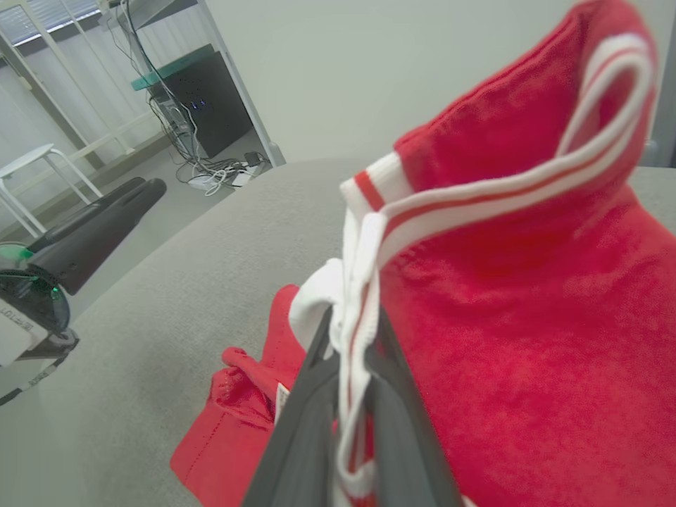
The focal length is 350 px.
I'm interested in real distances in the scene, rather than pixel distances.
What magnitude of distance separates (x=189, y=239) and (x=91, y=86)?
2.813m

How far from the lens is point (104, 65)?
2.570 meters

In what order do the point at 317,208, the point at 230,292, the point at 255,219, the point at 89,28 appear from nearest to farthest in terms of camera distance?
the point at 230,292, the point at 317,208, the point at 255,219, the point at 89,28

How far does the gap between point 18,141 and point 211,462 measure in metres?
3.220

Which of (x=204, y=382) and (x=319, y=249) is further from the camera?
(x=319, y=249)

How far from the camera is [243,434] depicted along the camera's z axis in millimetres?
209

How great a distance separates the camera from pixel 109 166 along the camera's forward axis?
2.644 m

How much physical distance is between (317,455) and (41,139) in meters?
3.314

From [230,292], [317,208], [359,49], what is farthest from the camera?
[359,49]

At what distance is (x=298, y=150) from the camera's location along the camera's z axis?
1104mm

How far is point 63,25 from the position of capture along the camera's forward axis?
2.381m

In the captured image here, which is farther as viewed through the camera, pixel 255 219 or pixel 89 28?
pixel 89 28

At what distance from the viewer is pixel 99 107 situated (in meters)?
2.621

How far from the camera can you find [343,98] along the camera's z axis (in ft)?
2.868

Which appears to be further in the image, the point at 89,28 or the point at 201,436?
the point at 89,28

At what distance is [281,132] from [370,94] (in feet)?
1.250

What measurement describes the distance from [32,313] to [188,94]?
76.01 inches

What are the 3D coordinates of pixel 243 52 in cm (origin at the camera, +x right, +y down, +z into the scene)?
(-26.0, -54.7, 98.8)

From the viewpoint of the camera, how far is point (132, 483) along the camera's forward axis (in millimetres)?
235

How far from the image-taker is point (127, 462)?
0.249 m

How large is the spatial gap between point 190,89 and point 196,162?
364mm

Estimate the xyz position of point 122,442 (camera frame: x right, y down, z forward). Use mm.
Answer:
(-173, 151, 265)

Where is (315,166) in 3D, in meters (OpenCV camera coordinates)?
(-0.038, -0.142, 0.584)
